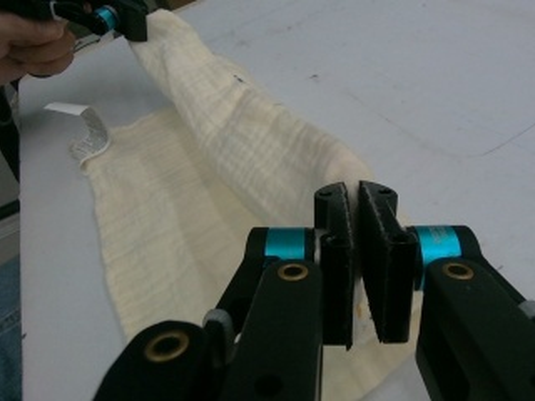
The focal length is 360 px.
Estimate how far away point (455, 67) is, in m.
0.286
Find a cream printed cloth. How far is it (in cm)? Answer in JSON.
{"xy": [168, 221], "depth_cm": 23.7}
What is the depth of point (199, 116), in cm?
22.4
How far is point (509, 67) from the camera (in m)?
0.274
